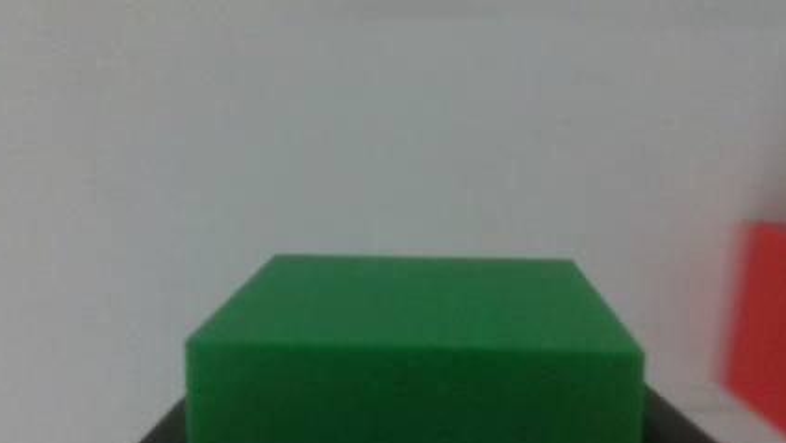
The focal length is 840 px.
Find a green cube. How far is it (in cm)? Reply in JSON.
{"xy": [416, 386], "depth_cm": 9.9}
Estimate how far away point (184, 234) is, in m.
0.245
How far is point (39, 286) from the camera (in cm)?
24.6
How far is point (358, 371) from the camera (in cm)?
9.9
